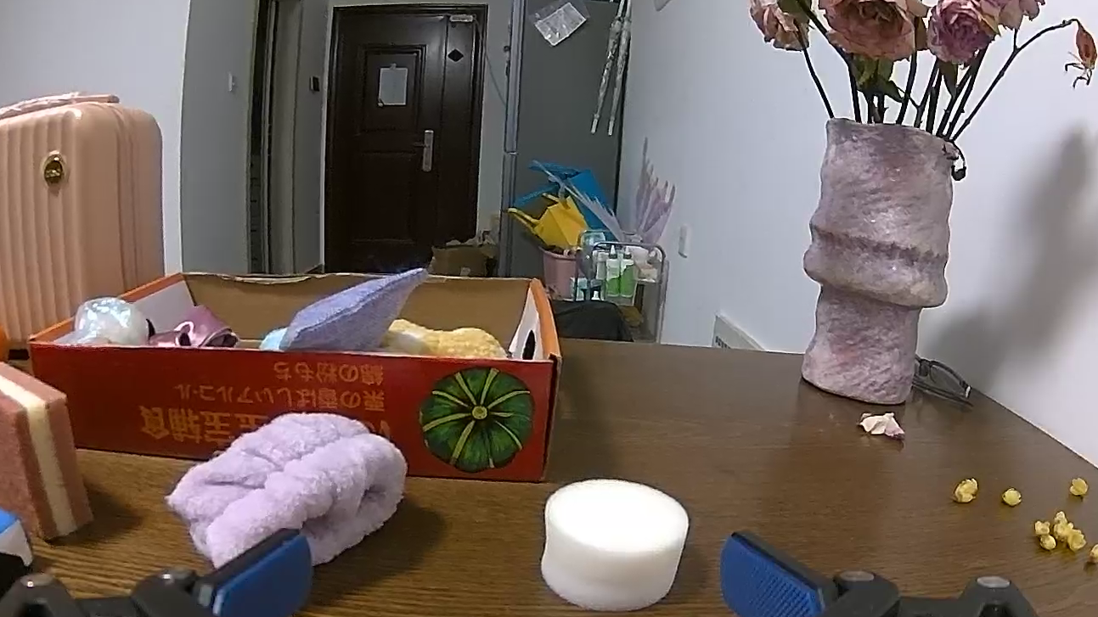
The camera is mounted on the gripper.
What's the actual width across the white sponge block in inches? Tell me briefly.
Probably around 2.2 inches.

